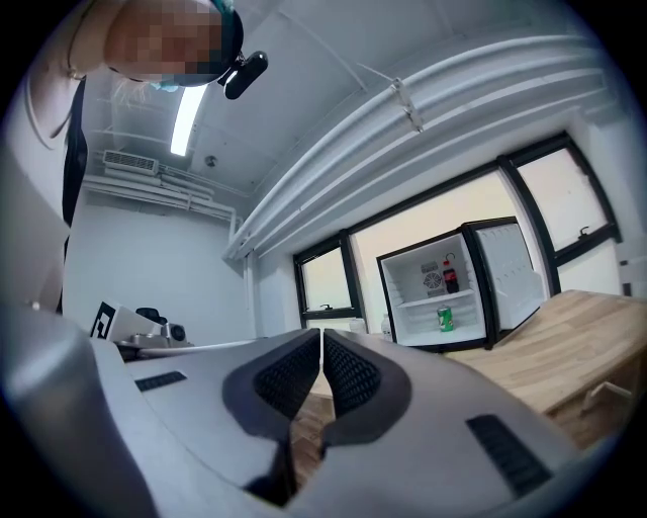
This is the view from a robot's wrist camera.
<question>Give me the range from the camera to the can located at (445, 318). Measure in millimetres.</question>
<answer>549mm.</answer>
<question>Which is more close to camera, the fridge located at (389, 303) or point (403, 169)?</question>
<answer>The fridge located at (389, 303).</answer>
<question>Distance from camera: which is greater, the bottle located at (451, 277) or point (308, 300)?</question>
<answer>Point (308, 300).</answer>
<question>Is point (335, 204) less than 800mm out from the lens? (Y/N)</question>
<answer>N.</answer>
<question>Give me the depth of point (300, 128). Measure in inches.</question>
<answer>68.5in.</answer>
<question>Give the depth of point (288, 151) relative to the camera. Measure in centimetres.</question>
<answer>205.3cm.</answer>
